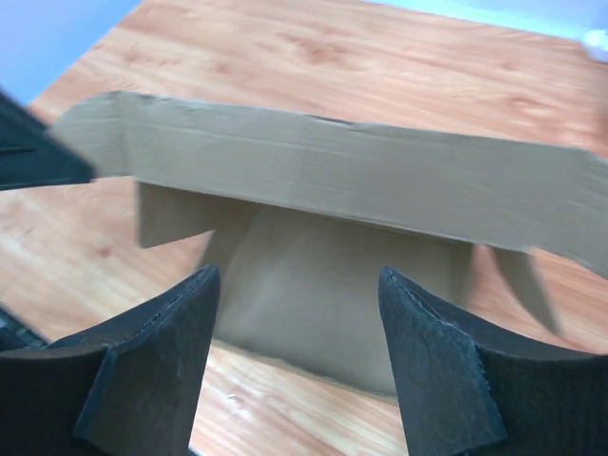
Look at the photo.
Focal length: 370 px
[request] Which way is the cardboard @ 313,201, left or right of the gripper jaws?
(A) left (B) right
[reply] (B)
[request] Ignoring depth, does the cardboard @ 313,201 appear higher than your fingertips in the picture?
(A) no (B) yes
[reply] (B)
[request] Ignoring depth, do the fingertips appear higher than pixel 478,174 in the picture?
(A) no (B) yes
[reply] (A)
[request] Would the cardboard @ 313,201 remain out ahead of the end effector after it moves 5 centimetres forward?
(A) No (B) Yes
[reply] (B)
